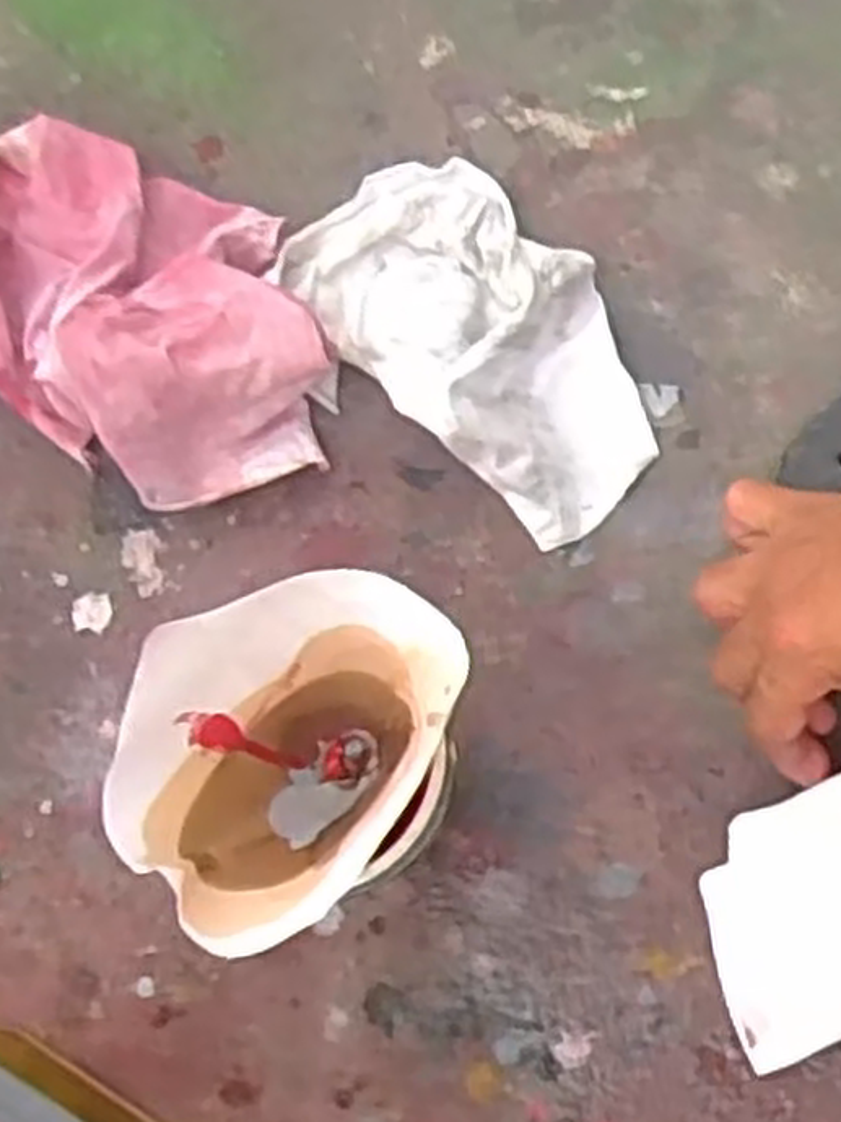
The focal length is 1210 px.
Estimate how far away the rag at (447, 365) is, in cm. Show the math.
Edges: (347, 200), (638, 478)
True size ≈ 18.4 cm
Size in the image = sqrt((638 - 347)^2 + (478 - 200)^2) = 402 px
Distance = focal length * true size / size in the image = 1210 * 18.4 / 402 = 55.4 cm
